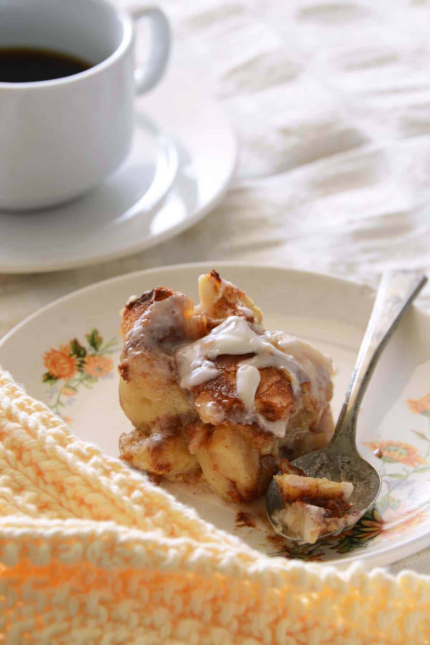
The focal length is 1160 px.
lens-to-spoon bowl near column 333, row 472 distance - 0.420 metres.
the spot at column 311, row 165 camera range - 0.614 metres.
the spoon handle near column 375, row 343 distance from viewpoint - 0.462 metres.
the coffee cup handle near column 157, row 48 → the spoon bowl near column 333, row 472 length - 0.267 metres.
viewer distance to the coffee cup handle near column 157, row 48 - 0.590 metres.
camera range to the chunk of bread pudding - 0.404 metres.
